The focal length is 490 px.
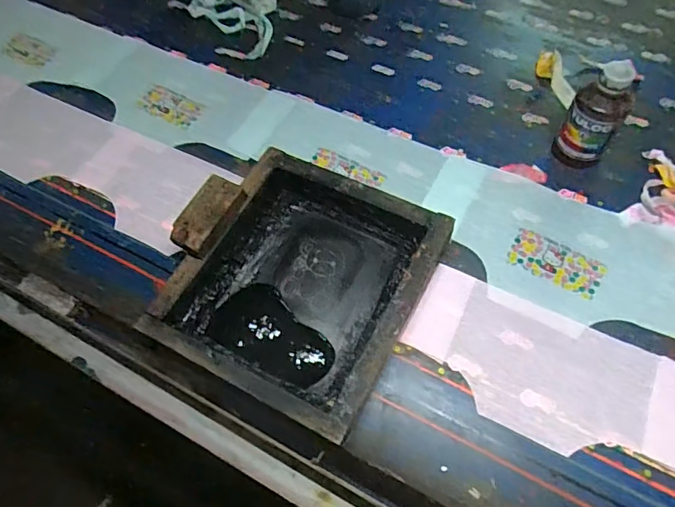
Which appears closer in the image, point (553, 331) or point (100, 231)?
point (553, 331)

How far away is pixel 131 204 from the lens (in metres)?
0.631

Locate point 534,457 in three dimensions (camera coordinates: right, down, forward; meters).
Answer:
(0.185, 0.191, 0.456)

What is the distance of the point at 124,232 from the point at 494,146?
0.489 metres

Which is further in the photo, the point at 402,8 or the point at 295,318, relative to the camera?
the point at 402,8

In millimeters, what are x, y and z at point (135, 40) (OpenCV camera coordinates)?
(-332, -350, 800)

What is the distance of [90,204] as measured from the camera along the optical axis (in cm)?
64.2

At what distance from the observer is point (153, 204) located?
2.071ft

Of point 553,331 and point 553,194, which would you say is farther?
point 553,194

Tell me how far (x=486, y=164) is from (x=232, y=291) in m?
0.357

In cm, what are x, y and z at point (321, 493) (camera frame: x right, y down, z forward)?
(-1.5, 23.6, 47.8)

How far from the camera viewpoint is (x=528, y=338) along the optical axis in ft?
1.675

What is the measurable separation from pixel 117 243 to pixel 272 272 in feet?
0.669

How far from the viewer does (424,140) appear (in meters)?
0.652

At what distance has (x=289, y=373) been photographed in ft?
1.635

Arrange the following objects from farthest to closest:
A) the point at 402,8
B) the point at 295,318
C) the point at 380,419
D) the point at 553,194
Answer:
the point at 402,8 → the point at 553,194 → the point at 295,318 → the point at 380,419

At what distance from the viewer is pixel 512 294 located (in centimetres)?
53.5

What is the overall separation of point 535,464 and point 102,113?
715 mm

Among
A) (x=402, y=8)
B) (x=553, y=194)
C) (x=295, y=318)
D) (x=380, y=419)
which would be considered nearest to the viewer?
(x=380, y=419)

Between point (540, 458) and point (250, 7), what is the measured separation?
774 mm

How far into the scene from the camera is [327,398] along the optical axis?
1.560ft

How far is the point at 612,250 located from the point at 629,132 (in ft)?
0.614

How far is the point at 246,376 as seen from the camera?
481 mm
